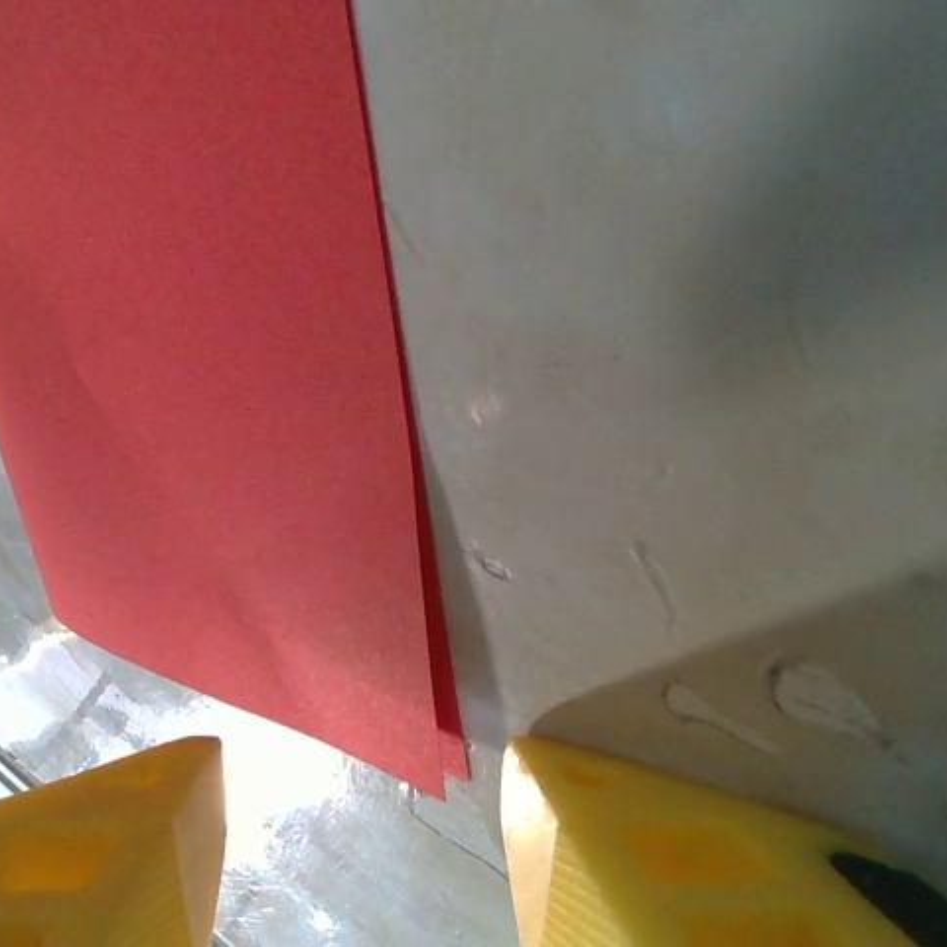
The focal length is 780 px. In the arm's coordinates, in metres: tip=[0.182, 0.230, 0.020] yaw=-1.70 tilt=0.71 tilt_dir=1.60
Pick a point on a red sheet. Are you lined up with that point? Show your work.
Red sheet: at (145, 172)
Going straight down, the gripper lands at: (421, 719)
Error right in the image ≈ -0.041 m
Error up in the image ≈ 0.063 m
Image right, in the arm's axes = (cos(yaw), sin(yaw)) = (cos(-1.70), sin(-1.70)) = (-0.129, -0.992)
Image up, in the arm's axes = (-sin(yaw), cos(yaw)) = (0.992, -0.129)
Move = error right × image right + error up × image up = -0.041 × (-0.129, -0.992) + 0.063 × (0.992, -0.129) = (0.068, 0.033) m
Target = tip + move = (0.182, 0.230) + (0.068, 0.033) = (0.250, 0.263) m
Length of the move = √(0.068² + 0.033²) = 0.076 m
Lined up (within 0.02 m)? 0.076 ≥ 0.02, so no
